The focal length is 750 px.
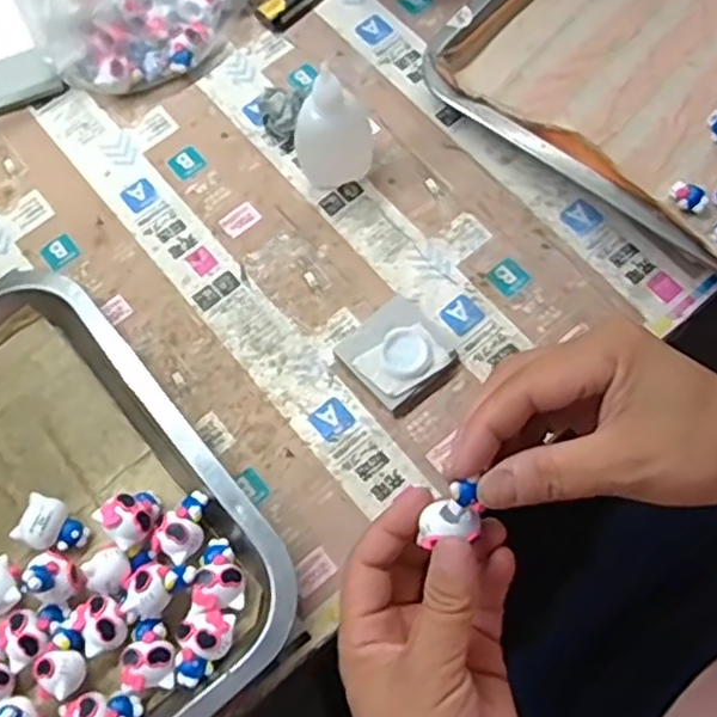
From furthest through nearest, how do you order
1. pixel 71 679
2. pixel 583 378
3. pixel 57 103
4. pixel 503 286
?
pixel 57 103, pixel 503 286, pixel 71 679, pixel 583 378

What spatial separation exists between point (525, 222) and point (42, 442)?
0.303 m

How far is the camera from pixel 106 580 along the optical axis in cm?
36.1

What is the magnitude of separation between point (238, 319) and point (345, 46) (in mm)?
205

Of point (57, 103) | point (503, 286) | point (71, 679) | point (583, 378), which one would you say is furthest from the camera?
point (57, 103)

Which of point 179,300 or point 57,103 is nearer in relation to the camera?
point 179,300

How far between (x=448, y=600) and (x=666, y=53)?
1.212 ft

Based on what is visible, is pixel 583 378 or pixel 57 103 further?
pixel 57 103

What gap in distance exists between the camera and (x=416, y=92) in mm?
478

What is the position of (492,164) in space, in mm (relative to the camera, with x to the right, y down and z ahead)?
(83, -119, 459)

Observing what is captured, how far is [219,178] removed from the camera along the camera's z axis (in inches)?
18.30

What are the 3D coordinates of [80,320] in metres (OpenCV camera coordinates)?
(-0.153, -0.021, 0.412)

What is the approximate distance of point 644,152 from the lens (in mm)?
455

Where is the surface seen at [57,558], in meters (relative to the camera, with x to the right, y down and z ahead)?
(-0.147, 0.098, 0.367)

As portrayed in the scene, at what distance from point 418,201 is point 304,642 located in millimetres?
258

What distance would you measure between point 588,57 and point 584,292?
0.526 feet

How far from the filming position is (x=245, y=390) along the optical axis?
417 millimetres

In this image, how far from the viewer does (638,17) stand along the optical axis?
0.475 m

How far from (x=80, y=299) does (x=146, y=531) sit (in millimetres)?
136

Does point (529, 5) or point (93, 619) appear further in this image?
point (529, 5)

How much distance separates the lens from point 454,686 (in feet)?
0.949

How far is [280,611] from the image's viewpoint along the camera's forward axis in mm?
355

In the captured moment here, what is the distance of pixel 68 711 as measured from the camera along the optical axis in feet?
1.128
